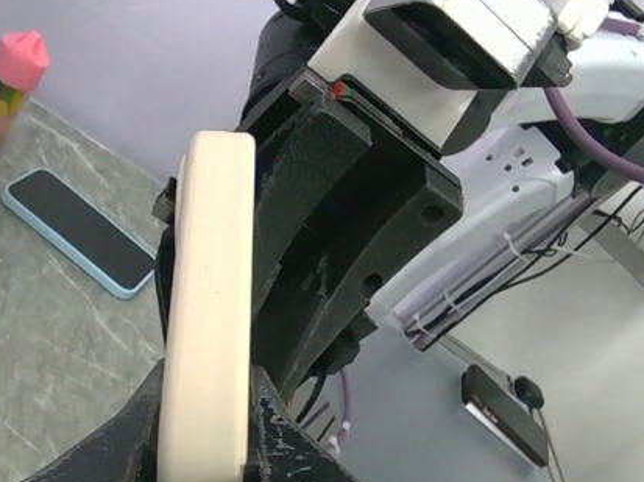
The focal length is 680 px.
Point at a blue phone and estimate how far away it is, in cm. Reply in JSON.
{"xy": [77, 231], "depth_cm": 62.9}
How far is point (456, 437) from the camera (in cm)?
83.5
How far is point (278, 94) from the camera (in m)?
0.233
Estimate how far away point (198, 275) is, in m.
0.103
